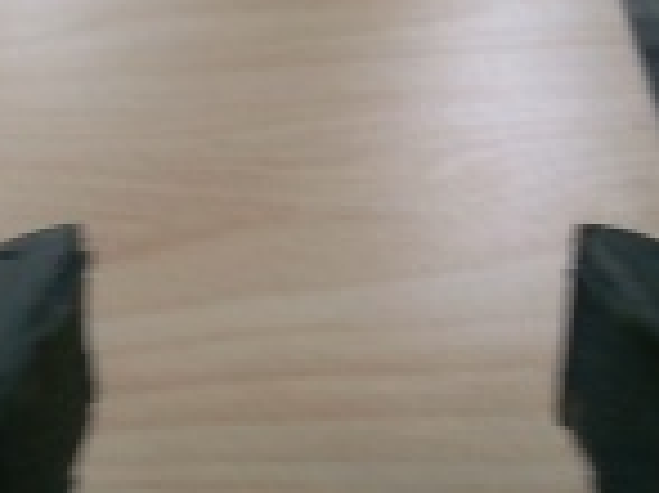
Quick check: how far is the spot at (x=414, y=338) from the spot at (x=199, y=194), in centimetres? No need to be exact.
7 cm
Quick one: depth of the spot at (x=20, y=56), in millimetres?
278 mm
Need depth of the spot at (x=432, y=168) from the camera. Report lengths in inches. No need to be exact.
9 in
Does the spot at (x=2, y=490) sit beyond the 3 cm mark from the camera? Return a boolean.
true
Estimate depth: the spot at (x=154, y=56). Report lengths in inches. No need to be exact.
11 in
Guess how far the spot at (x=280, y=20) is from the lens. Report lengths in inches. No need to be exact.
11 in
